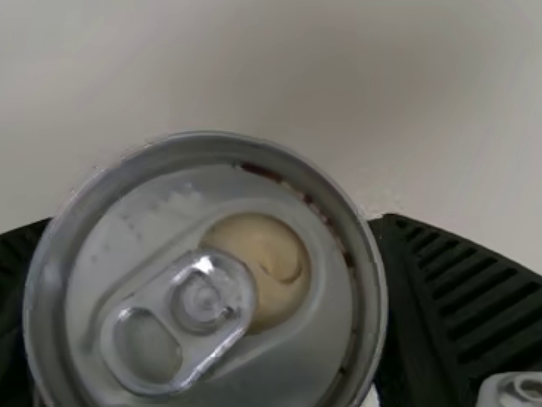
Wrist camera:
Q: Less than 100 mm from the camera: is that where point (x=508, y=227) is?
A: No.
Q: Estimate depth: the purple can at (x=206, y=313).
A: Roughly 91 mm.
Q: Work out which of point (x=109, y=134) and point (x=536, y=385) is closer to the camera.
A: Point (x=536, y=385).
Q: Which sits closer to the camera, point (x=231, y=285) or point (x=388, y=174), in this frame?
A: Point (x=231, y=285).
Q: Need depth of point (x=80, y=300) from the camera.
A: Roughly 96 mm.
